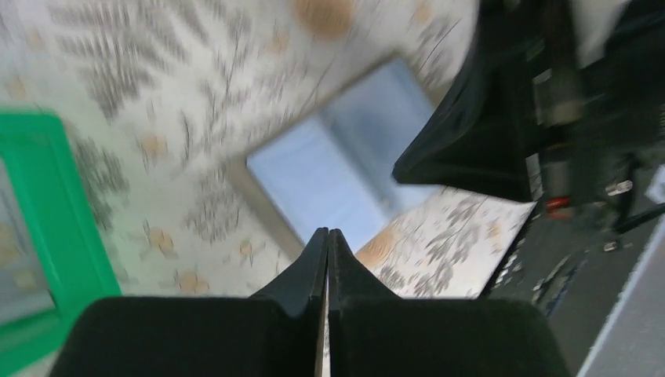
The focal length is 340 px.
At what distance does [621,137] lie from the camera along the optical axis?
11.9cm

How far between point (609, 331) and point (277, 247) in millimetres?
314

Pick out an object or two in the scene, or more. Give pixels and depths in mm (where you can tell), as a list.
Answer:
- greyish flat card (14, 260)
- green bin (55, 196): 175 mm

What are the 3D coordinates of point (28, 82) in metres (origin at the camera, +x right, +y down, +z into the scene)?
(-0.184, -0.066, 0.202)

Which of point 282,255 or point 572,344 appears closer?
point 282,255

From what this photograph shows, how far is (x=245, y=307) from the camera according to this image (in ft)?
0.107

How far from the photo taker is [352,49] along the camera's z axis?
0.248 meters

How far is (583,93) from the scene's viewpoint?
114 mm

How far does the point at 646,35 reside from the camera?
4.17 inches

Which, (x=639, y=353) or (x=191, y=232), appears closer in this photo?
(x=191, y=232)

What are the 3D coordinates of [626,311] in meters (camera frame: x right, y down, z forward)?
(0.273, 0.111, 0.311)

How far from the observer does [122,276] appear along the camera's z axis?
0.216 meters

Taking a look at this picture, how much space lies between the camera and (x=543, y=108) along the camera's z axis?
12.3 centimetres

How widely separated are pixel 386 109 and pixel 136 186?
0.577 feet

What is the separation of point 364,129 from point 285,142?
0.182 ft

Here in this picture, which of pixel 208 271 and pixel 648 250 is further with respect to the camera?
pixel 648 250

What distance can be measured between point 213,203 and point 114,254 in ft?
0.228

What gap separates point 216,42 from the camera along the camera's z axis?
0.741 ft
